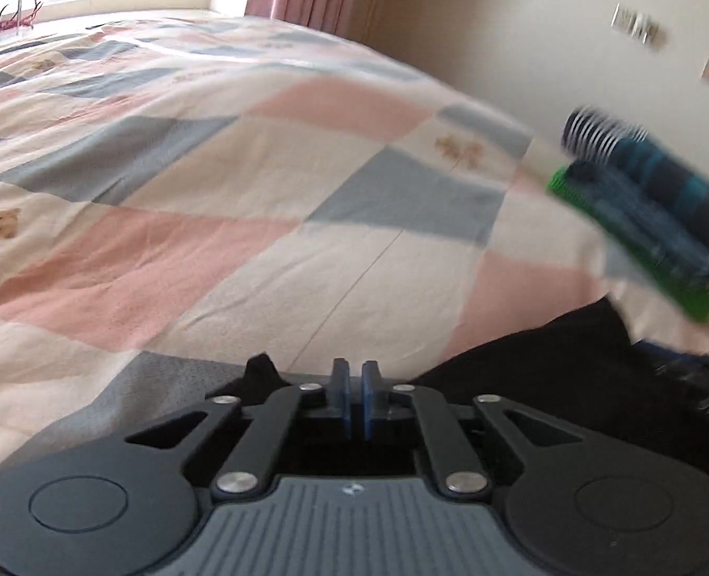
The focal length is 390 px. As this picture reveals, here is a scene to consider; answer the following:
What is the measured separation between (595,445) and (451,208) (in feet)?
0.933

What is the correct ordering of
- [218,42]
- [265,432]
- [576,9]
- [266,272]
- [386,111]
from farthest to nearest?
1. [576,9]
2. [218,42]
3. [386,111]
4. [266,272]
5. [265,432]

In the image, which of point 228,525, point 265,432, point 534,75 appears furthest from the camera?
point 534,75

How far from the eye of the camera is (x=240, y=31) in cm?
76.5

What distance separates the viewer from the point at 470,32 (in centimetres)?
141.7

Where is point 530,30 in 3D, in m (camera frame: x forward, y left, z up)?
(1.215, -0.707, 1.023)

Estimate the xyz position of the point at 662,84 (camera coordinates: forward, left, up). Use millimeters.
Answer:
(898, -1057, 687)

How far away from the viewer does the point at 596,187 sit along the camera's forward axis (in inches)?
14.80

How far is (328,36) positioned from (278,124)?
0.777m

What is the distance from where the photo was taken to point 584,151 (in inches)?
15.06

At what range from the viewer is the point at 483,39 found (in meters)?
1.388

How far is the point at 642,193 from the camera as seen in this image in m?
0.337

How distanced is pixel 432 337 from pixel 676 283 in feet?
1.074

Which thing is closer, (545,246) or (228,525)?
(228,525)

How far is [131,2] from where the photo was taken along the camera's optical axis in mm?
1498

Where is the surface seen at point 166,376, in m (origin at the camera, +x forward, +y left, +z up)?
(0.156, 0.082, -0.039)

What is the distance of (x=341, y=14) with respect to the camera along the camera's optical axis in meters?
1.544

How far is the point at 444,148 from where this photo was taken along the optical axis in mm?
414

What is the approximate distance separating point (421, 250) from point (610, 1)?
4.867ft

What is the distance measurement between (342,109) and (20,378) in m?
0.369

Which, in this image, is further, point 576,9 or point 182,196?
point 576,9

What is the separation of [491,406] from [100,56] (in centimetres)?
80.9

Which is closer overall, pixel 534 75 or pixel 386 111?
pixel 386 111
